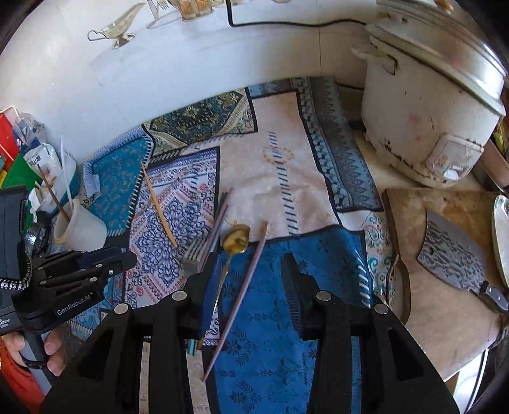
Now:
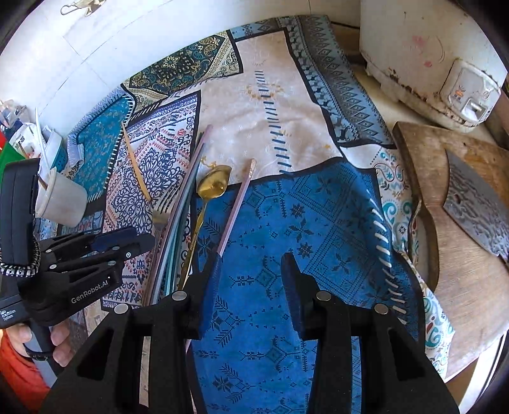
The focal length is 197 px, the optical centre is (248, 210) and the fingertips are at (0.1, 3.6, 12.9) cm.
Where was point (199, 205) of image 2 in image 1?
[223, 257]
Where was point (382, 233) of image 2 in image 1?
[364, 283]
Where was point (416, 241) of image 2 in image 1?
[393, 286]
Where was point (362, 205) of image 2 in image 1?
[351, 261]
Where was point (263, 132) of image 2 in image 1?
[276, 197]
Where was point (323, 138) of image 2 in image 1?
[324, 206]
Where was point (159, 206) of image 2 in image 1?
[189, 254]
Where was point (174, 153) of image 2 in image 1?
[198, 207]
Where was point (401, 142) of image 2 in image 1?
[388, 206]
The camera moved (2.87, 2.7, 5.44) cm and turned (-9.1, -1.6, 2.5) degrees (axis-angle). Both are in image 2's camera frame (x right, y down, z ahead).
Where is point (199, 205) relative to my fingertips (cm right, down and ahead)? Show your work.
Same point in image 1: (223, 257)
Lens distortion: small
Corrected for the turn = (223, 257) rotated by (9.1, 1.6, -2.5) degrees = (230, 226)
Disparity in x = 230 - 199 = 31 px
Pixels from centre = 230 - 248 = -18 px
Depth = (focal length × move right - pixels from centre × move ahead) / disparity = (197 × 2.87 - (-18) × 5.44) / 31 = (565.39 - (-97.92)) / 31 = 663.31 / 31 = 21.4 cm
Right of the camera ≈ -5.5 cm
Down from the camera ≈ -0.6 cm
From the fingertips = (right, down, depth) - fingertips = (-5.5, -0.6, 21.4) - (0.1, 3.6, 12.9) = (-5.6, -4.2, 8.5) cm
If I closed now, would that point be between the fingertips? no
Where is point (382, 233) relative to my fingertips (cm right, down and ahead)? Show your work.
Same point in image 1: (364, 283)
Lens distortion: too large to triangulate
Depth by eye ≈ 13.1 cm
Right of the camera ≈ 10.8 cm
Down from the camera ≈ 1.9 cm
From the fingertips = (right, down, depth) - fingertips = (10.8, 1.9, 13.1) - (0.1, 3.6, 12.9) = (10.7, -1.7, 0.2) cm
If I closed now, would that point be between the fingertips? no
